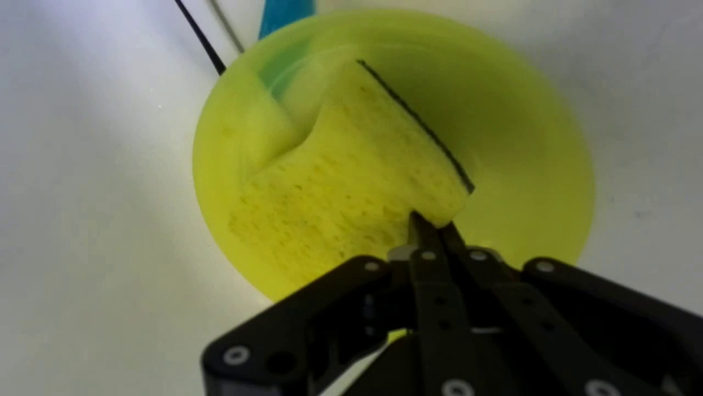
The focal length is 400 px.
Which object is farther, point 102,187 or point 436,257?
point 102,187

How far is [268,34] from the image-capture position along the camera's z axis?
16.7cm

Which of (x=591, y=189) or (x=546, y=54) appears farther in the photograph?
(x=591, y=189)

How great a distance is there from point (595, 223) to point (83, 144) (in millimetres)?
259

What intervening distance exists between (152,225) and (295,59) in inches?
5.37

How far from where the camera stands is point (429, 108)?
17.4 cm

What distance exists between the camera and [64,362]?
20.5cm

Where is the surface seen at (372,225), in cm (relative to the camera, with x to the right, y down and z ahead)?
(0.8, 1.1, 16.9)

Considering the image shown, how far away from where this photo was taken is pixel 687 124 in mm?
162

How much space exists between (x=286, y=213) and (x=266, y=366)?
97mm

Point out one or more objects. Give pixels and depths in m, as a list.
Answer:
- yellow sponge (340, 187): 0.165 m
- yellow plate (527, 126): 0.175 m

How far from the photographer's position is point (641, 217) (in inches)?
7.38

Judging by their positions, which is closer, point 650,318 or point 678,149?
point 650,318

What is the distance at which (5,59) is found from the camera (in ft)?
0.58

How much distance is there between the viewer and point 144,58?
206 mm

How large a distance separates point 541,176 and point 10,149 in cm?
23.9

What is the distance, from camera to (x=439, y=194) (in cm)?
15.3

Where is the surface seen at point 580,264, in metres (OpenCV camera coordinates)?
(0.117, 0.034, 0.209)
